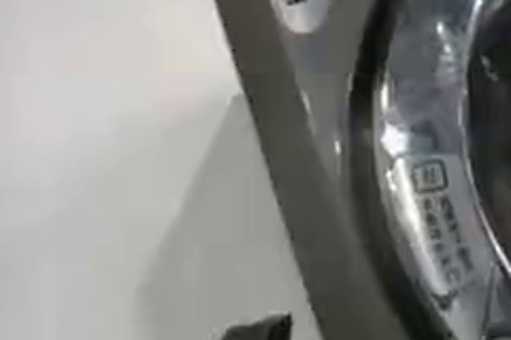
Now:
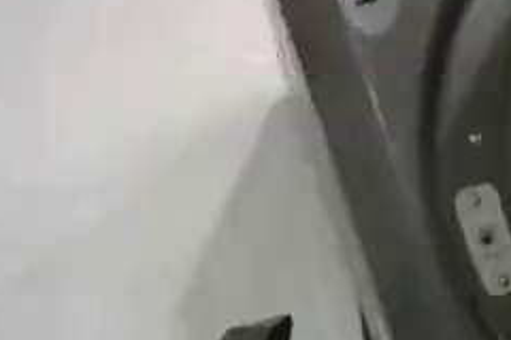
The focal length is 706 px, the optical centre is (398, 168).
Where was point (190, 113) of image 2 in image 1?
[150, 105]
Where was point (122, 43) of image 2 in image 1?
[82, 35]
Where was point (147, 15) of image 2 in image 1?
[108, 7]
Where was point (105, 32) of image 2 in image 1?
[65, 24]
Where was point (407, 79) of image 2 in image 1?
[338, 78]
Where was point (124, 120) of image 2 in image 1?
[84, 112]
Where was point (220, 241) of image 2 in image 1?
[180, 232]
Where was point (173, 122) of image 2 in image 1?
[133, 114]
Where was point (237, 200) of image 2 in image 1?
[197, 192]
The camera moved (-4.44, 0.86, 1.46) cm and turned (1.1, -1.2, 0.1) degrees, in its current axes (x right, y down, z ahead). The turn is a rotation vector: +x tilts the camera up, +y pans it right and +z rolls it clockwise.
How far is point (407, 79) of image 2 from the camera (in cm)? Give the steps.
Match in image 1: (338, 78)
Lens distortion: small
Without the rotation = (338, 78) rotated by (-1.1, 1.2, -0.1) degrees = (353, 92)
Shift in x = 353 - 407 = -54 px
Pixels from centre = 353 - 398 = -45 px
Depth = (focal length × move right - pixels from centre × move ahead) / shift = (706 × (-4.44) - (-45) × 1.46) / (-54) = (-3134.64 - (-65.7)) / (-54) = -3068.94 / (-54) = 56.8 cm
